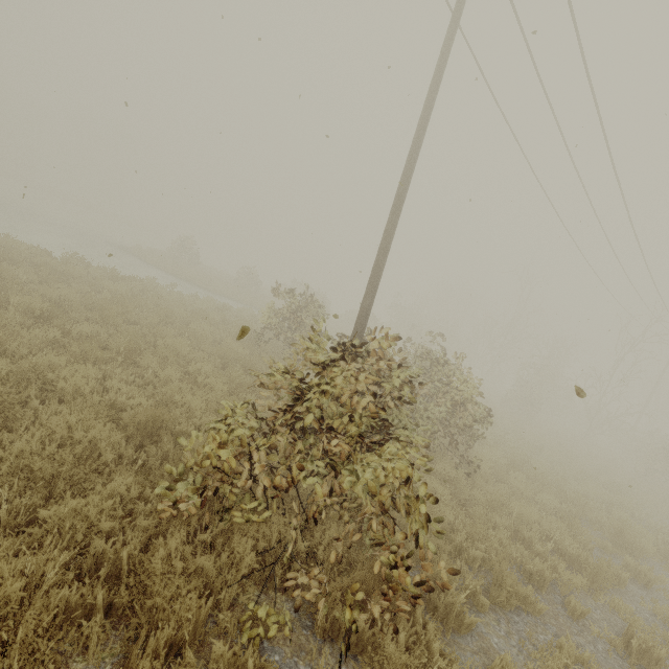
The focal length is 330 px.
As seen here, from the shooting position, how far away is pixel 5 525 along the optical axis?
3.02 meters

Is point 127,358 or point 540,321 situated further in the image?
point 540,321

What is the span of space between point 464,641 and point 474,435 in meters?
5.81

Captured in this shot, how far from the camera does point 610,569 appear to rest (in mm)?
6211

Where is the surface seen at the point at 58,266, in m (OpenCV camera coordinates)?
(-8.82, -2.18, 10.67)

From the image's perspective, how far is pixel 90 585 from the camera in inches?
109

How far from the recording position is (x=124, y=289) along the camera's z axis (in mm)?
11266

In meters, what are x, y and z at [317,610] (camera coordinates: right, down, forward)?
(-0.18, 2.91, 3.52)

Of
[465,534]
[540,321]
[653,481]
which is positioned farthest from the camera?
[540,321]

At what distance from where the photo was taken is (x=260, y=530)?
3.67 m

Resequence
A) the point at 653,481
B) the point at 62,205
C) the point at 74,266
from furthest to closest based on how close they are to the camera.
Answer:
the point at 62,205
the point at 653,481
the point at 74,266

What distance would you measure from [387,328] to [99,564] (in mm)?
3664

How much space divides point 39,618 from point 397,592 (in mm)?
2843

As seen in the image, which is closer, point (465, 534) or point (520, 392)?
point (465, 534)

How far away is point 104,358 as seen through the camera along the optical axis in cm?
643

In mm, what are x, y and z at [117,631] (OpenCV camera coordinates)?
(-1763, 2417, 2719)

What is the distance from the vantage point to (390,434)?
12.6 feet

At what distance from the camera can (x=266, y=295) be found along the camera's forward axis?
106ft

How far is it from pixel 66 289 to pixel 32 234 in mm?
12492

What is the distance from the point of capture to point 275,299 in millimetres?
32469

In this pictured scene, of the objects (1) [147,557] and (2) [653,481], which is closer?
(1) [147,557]

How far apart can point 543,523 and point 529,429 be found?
1407 cm
